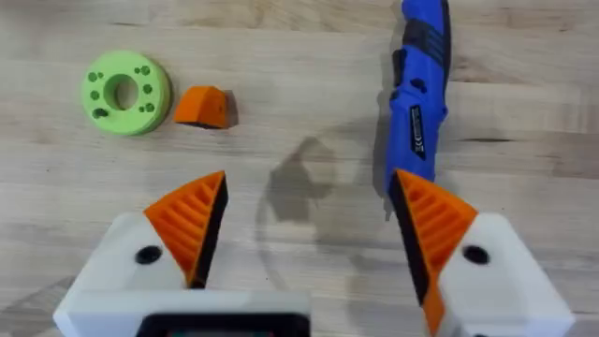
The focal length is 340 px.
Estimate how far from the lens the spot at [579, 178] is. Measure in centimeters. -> 35.2 cm
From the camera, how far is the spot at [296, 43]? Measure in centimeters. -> 36.4 cm
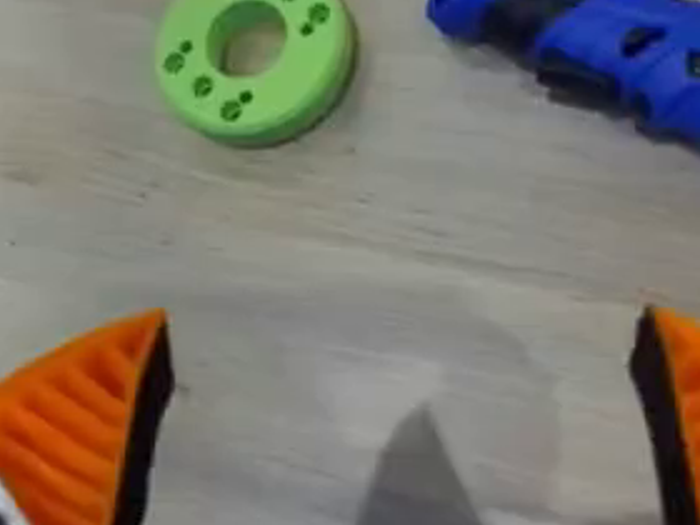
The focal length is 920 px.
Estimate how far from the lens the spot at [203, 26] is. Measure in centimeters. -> 41.7 cm
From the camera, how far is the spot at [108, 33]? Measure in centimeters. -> 45.3 cm
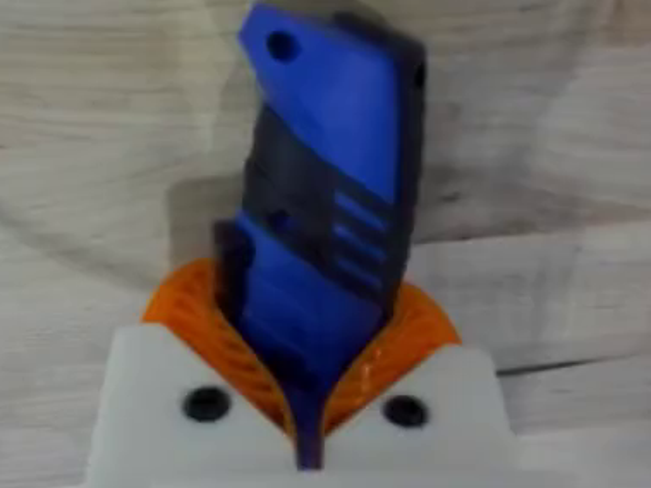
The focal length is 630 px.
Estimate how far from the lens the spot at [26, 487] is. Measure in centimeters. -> 23.6 cm
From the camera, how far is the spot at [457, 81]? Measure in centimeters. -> 17.8 cm
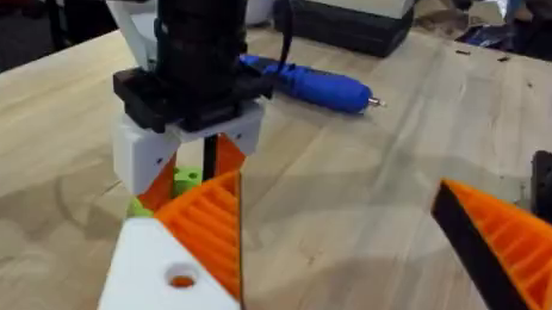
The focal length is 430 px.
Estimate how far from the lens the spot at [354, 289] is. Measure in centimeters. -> 36.3 cm
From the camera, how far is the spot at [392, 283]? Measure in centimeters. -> 37.3 cm
